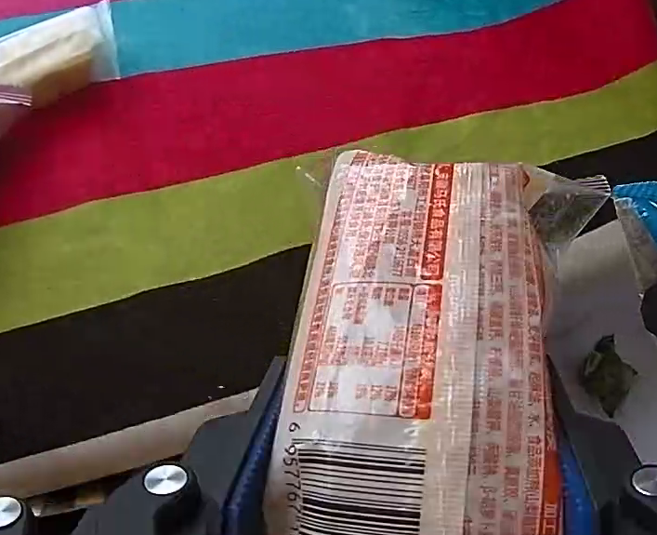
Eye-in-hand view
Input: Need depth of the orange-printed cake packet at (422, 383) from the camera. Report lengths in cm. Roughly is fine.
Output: 10
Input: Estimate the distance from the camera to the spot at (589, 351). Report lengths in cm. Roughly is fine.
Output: 38
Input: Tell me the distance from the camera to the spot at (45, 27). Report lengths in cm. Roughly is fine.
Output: 22
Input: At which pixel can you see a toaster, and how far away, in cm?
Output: not in the image
